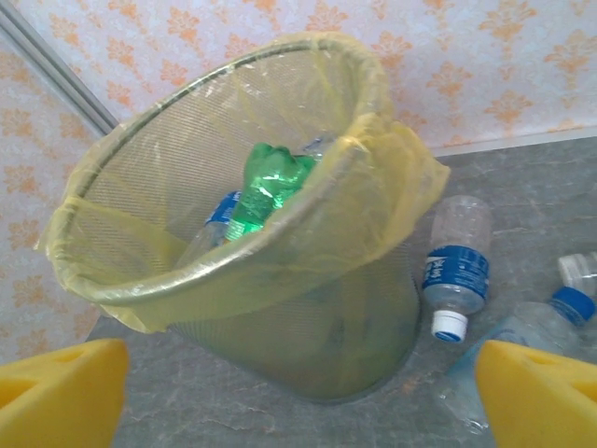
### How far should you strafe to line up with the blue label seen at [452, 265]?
151 mm right

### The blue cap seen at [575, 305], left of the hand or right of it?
right

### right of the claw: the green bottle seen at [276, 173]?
nope

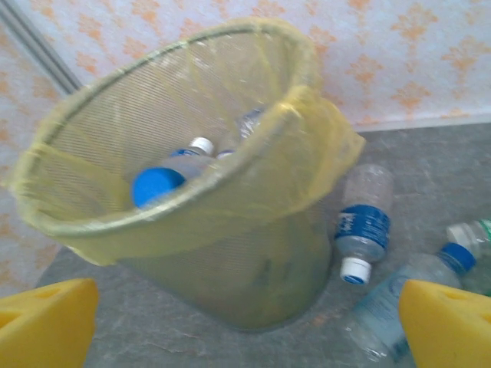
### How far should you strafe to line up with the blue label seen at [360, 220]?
136 mm right

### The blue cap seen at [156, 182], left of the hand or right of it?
left

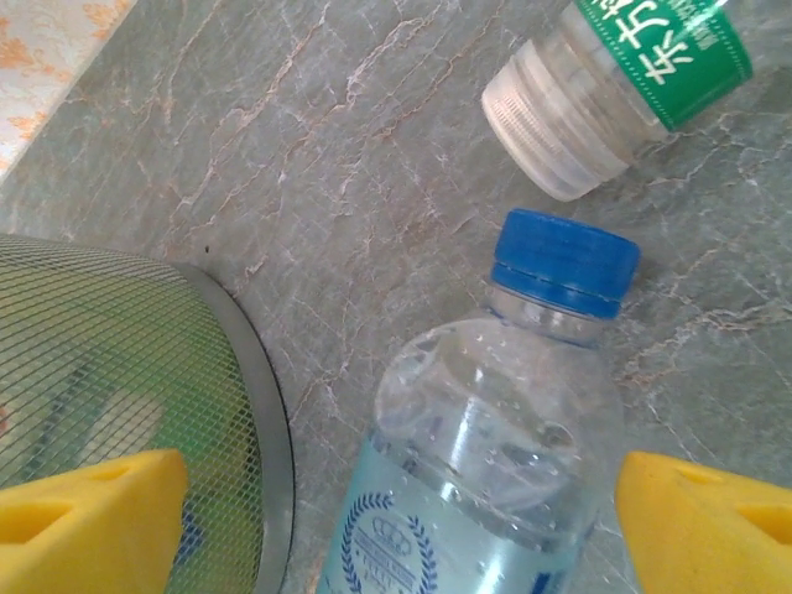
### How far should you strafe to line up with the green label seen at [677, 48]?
55 mm right

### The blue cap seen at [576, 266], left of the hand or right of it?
right

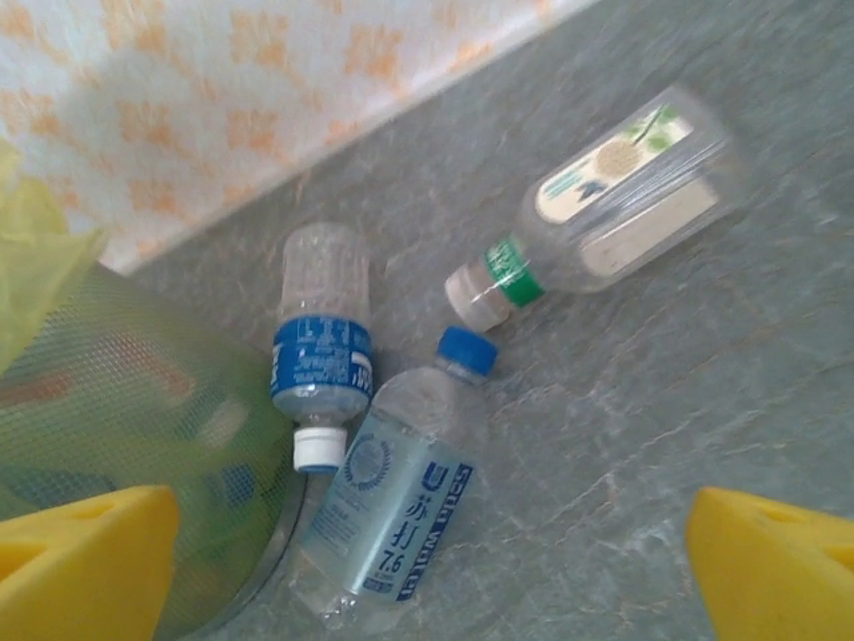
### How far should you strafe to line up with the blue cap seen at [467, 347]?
18 mm right

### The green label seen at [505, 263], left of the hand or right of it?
right

